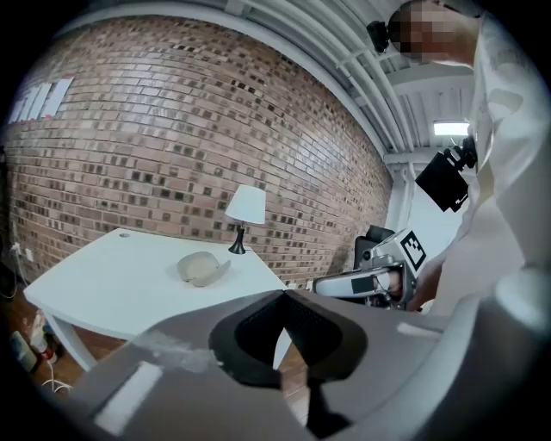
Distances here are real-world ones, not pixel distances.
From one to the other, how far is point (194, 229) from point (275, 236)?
1.766 feet

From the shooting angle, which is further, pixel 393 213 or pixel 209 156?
pixel 393 213

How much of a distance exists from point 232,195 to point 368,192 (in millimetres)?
1713

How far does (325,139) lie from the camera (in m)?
1.003

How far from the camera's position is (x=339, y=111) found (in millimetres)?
1041

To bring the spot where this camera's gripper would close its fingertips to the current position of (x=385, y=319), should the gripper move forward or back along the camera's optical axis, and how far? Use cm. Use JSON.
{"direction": "back", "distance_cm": 6.3}

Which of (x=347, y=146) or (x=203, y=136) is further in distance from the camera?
(x=347, y=146)

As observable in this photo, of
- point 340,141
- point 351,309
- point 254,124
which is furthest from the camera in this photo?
point 340,141

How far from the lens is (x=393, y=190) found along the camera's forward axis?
2102mm

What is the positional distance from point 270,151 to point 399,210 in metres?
2.652

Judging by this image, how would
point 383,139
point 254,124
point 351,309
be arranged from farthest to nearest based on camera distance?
point 383,139 → point 254,124 → point 351,309

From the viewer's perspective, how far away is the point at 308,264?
3.868 feet

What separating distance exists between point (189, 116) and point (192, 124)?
0.052m

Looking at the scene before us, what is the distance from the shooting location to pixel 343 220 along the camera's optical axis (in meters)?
1.329

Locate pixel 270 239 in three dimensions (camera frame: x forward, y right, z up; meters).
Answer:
(0.919, -0.060, -0.115)

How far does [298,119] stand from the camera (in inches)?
33.03

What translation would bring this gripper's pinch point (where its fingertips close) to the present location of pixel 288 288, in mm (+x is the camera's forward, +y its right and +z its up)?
(998, 79, -540)

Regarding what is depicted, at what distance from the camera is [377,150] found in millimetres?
1556

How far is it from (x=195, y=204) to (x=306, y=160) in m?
0.839

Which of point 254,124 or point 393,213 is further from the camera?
point 393,213

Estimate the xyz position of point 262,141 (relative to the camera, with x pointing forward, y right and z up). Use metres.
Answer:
(0.748, -0.109, 0.520)

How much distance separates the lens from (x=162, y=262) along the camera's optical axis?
375mm

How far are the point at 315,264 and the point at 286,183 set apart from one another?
829 mm

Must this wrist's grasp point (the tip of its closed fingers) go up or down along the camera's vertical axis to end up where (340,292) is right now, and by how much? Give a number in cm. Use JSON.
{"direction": "down", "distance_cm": 3.7}

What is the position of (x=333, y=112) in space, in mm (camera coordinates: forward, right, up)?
(1001, 537, 1094)

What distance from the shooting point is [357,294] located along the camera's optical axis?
0.142 metres

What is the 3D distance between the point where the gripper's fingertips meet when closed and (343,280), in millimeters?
89
